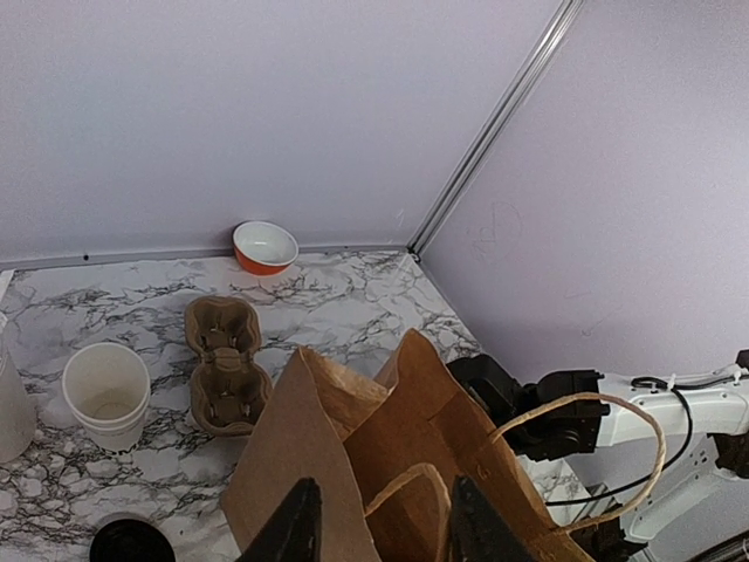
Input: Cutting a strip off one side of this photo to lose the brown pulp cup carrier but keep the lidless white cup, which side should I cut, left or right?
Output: right
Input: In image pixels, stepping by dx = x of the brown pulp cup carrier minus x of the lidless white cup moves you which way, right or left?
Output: right
